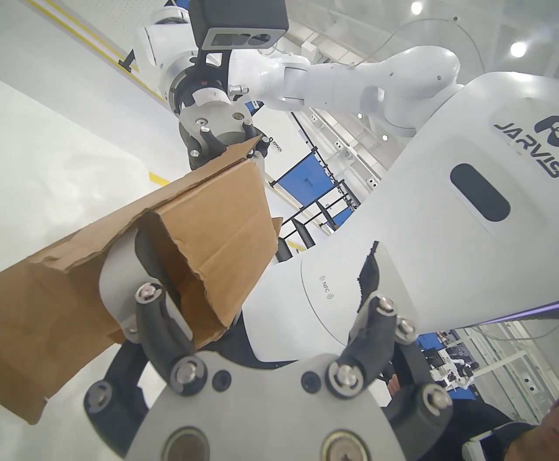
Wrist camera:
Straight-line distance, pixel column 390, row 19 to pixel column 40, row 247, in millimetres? approx 6123 millimetres
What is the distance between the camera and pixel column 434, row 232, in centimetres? I'd estimate 23.4 centimetres.
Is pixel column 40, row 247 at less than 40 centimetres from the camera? Yes.
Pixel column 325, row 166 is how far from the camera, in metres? I'd estimate 3.883 metres.
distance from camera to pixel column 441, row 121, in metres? I'd say 0.233 metres.
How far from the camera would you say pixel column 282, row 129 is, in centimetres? Close to 343.4 centimetres.
